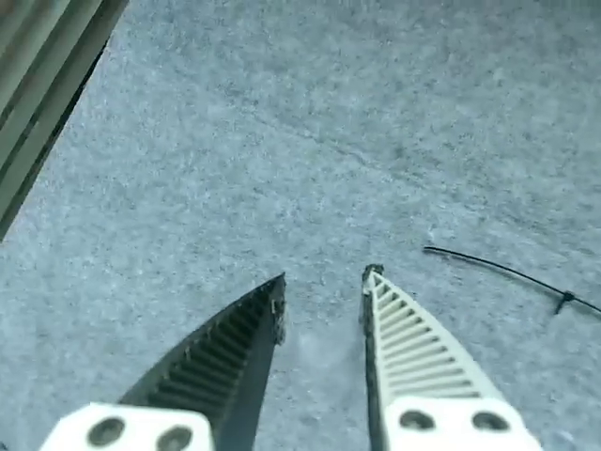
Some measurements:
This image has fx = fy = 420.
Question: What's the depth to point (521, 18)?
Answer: 25.6 centimetres

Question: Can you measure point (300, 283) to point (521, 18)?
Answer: 21.0 centimetres

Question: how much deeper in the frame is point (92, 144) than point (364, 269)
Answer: 8.1 centimetres

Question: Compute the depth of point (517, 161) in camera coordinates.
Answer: 24.1 centimetres

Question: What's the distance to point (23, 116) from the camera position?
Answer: 35.9 centimetres

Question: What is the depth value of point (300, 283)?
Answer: 26.7 centimetres

